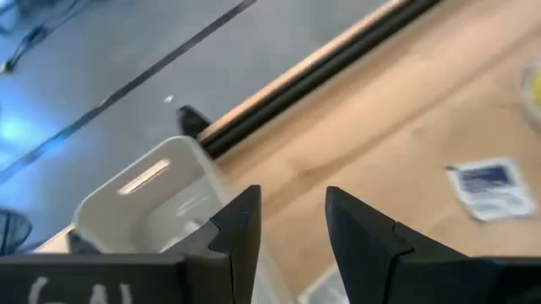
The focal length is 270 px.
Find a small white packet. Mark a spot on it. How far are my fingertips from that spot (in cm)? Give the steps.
Where the fingertips would meet: pixel (297, 201), depth ≈ 11.0 cm
Small white packet: pixel (491, 189), depth ≈ 23.2 cm
Ahead = object depth − fingertip depth = 23.2 − 11.0 = 12.2 cm
Right of the fingertips ≈ 17.8 cm
Down from the fingertips ≈ 1.2 cm
Distance = √(ahead² + right² + down²) = √(12.2² + 17.8² + 1.2²) = 21.6 cm
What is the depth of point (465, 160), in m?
0.246
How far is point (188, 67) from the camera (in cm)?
166.2
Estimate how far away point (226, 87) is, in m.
1.514
